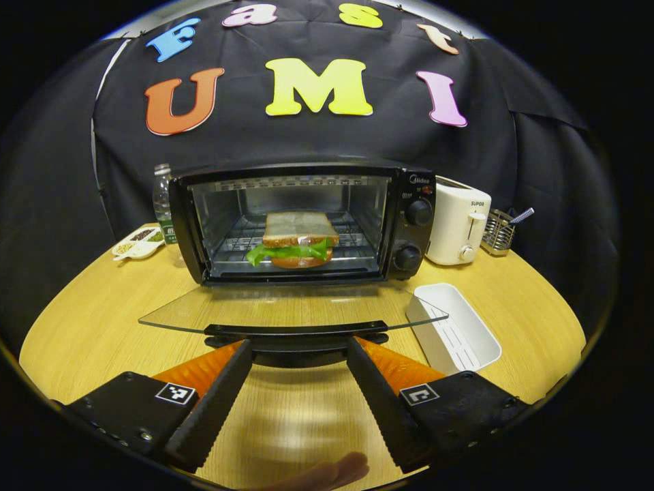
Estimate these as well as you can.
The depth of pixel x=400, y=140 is fifty-nine centimetres.
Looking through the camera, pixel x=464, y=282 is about thirty-two centimetres away.
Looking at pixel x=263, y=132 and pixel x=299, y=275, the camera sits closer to pixel x=299, y=275.
